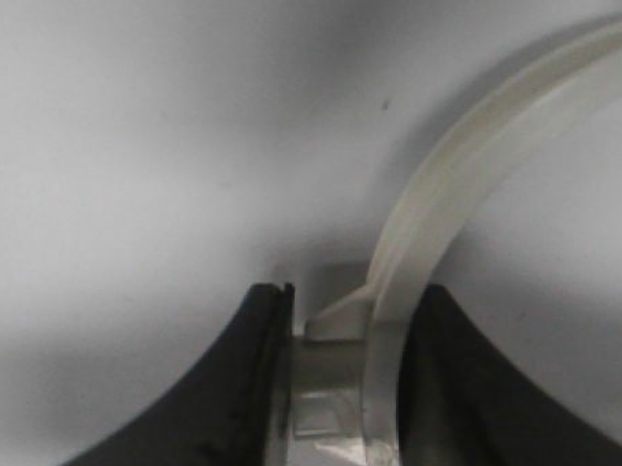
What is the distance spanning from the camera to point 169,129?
0.129 meters

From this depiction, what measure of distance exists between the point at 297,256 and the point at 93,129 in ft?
0.152

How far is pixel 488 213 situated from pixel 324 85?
0.043 meters

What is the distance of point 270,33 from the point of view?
0.126m

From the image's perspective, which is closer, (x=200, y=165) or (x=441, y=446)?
(x=441, y=446)

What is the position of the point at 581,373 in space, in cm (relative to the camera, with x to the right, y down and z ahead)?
(5.9, 3.0, 14.7)

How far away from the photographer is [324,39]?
126 mm

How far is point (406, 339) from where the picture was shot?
0.115 m

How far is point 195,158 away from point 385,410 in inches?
2.31

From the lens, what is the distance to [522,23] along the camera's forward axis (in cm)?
12.6

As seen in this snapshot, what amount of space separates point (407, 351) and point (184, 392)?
0.042 m

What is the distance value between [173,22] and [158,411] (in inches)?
2.90

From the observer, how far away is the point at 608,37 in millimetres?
111

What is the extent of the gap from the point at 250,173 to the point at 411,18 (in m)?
0.043

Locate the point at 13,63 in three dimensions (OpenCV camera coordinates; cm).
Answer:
(-5.5, -3.1, 12.5)

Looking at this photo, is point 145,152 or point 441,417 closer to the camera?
point 441,417

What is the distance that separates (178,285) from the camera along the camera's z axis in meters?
0.137

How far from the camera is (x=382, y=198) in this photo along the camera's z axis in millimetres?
134

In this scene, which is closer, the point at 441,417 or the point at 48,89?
the point at 441,417

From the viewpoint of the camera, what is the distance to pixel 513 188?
13.6 cm

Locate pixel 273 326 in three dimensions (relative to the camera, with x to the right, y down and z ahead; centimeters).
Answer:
(-0.6, 1.4, 10.6)
